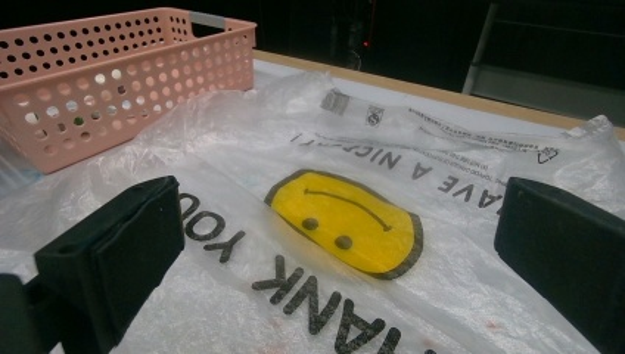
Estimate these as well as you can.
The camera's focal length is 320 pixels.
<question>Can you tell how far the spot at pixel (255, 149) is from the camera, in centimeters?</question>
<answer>Maybe 31 cm.</answer>
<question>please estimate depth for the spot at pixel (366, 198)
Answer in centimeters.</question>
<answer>I'd estimate 25 cm.</answer>
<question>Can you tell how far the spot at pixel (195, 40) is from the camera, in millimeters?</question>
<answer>The depth is 348 mm.</answer>
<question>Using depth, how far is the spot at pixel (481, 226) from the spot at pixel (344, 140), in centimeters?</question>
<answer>It comes to 14 cm.</answer>
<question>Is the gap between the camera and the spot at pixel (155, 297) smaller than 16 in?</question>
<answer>Yes.</answer>
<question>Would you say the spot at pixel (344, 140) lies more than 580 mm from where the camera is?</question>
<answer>No.</answer>
